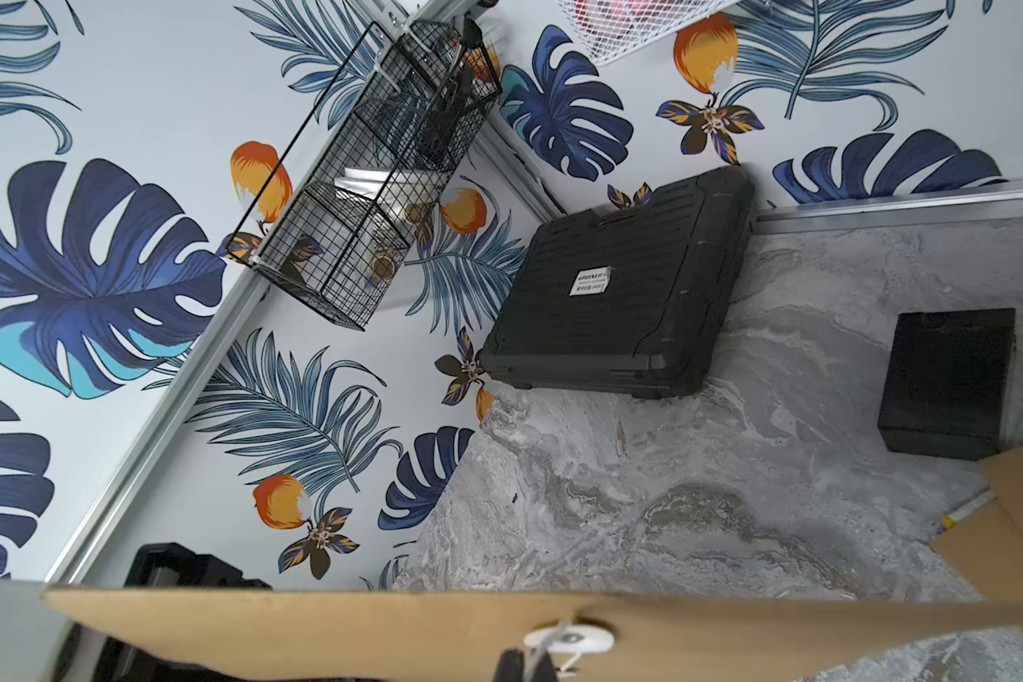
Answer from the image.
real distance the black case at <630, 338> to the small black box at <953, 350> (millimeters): 287
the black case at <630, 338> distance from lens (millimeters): 558
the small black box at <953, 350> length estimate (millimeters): 109
